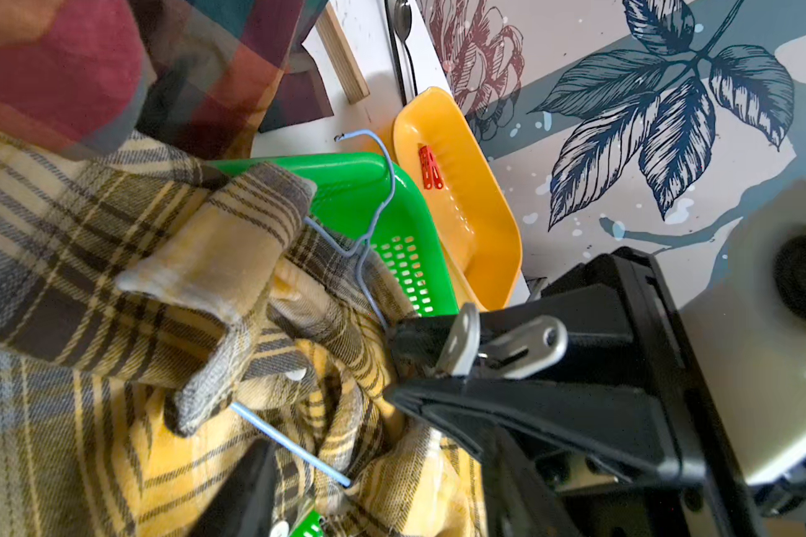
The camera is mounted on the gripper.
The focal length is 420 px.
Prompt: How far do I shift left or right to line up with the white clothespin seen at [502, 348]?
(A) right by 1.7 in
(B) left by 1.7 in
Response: (A) right by 1.7 in

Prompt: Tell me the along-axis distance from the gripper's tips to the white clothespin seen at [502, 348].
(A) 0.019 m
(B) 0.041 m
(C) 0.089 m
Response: (B) 0.041 m

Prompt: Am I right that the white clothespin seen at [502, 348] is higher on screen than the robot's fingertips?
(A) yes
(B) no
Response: (A) yes

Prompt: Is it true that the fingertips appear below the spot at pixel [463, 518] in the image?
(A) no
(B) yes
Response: (A) no

